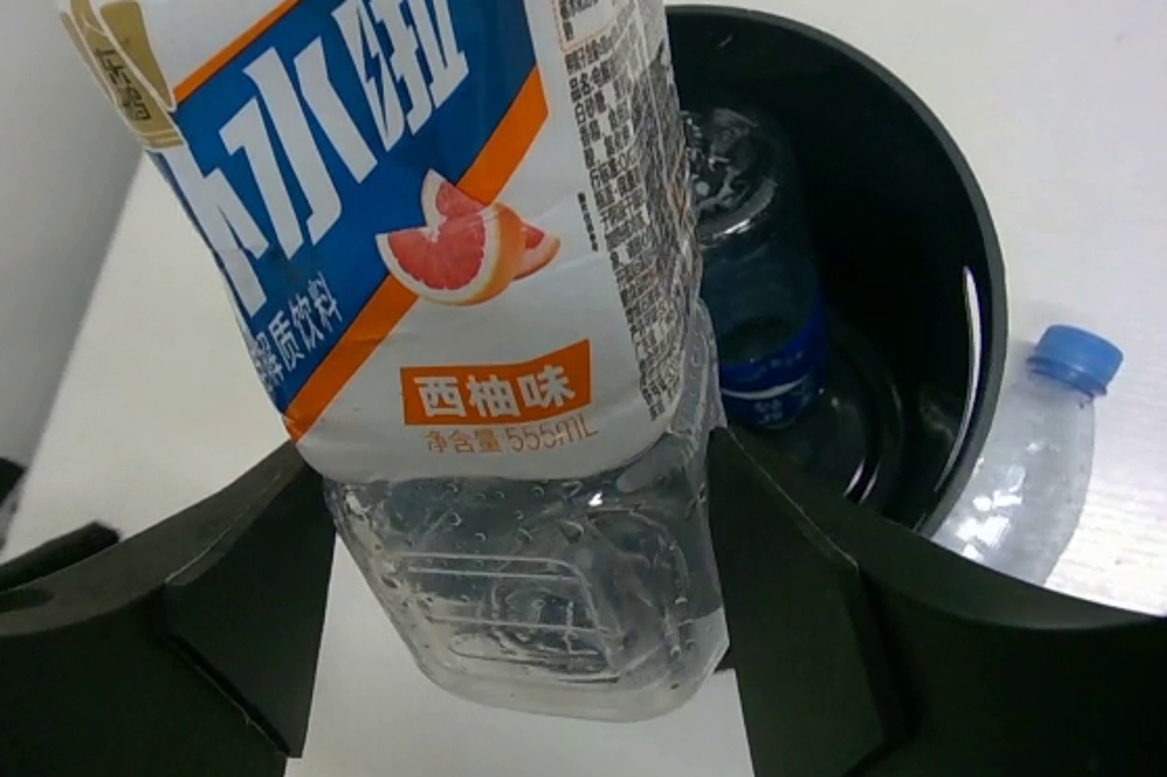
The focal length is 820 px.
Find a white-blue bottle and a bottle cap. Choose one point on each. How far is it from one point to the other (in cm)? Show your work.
White-blue bottle: at (1013, 519), depth ~ 35.2 cm
Bottle cap: at (1074, 357), depth ~ 35.7 cm
Difference across the image ~ 7.6 cm
Depth difference = 35.7 - 35.2 = 0.5 cm
Straight-line distance = sqrt(difference across the image**2 + depth difference**2) = sqrt(7.6**2 + 0.5**2) = 7.6 cm
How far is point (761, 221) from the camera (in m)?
0.266
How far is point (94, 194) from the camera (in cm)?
77.6
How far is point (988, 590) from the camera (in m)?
0.074
